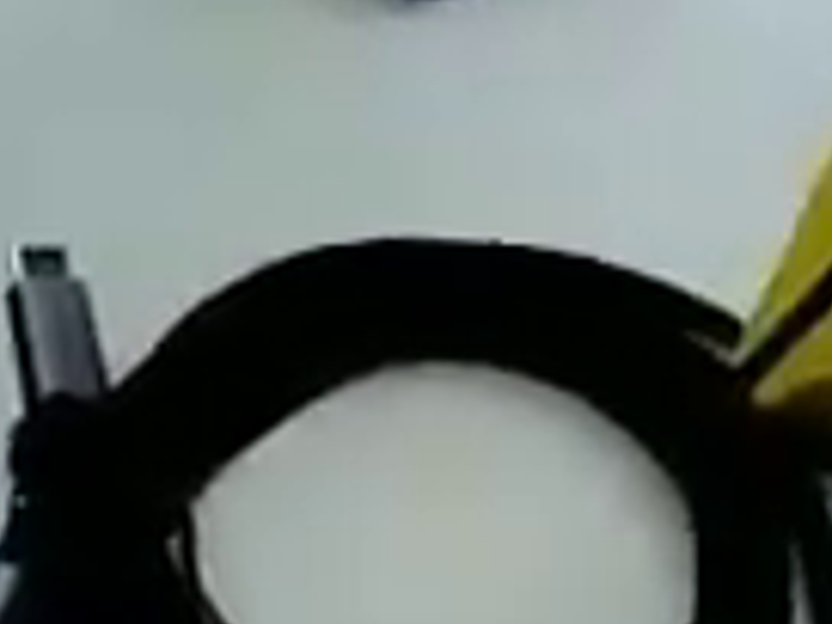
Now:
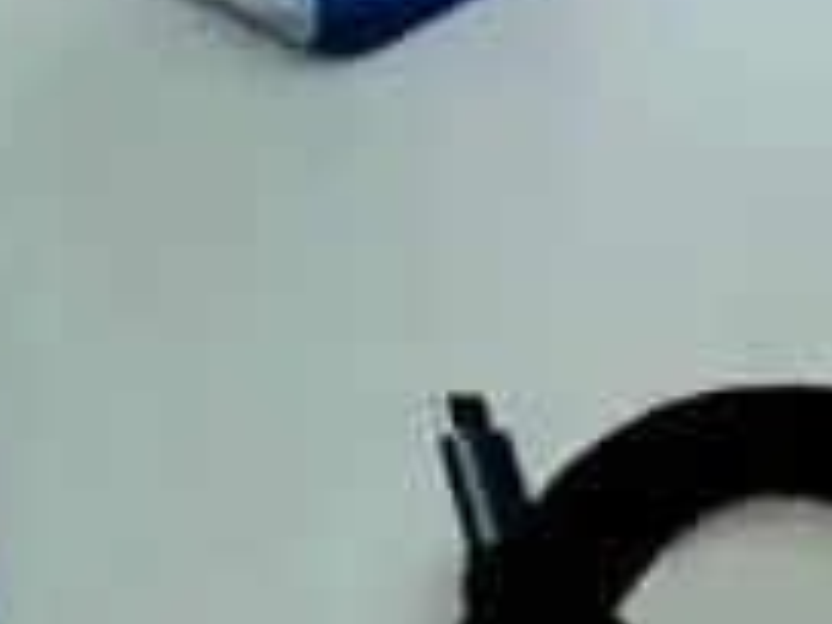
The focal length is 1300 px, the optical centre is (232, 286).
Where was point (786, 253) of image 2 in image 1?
out of view
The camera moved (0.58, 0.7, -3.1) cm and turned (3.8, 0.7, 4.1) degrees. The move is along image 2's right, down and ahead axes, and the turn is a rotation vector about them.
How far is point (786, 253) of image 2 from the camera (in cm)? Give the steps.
Same point in image 1: out of view, so can't triangulate
Estimated depth ≈ 23.5 cm
